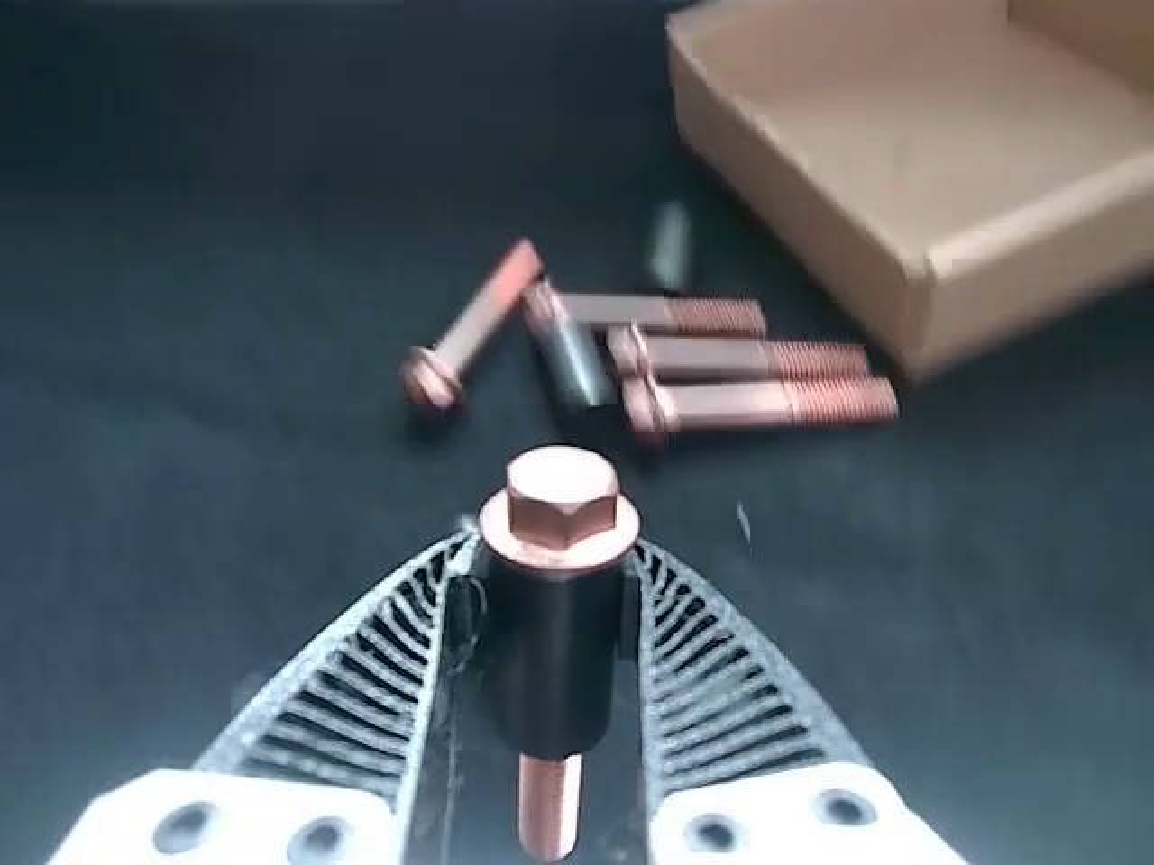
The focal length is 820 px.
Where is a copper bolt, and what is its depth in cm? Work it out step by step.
Pixel: (668, 359)
Endpoints: (610, 349), (867, 370)
Apparent size = √((867 - 610)² + (370 - 349)²) = 258 px
True size ≈ 7.9 cm
Depth = focal length · true size / apparent size = 820 · 7.9 / 258 = 25.1 cm
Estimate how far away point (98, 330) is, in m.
0.328
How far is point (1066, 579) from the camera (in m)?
0.205
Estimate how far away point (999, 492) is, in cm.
22.3
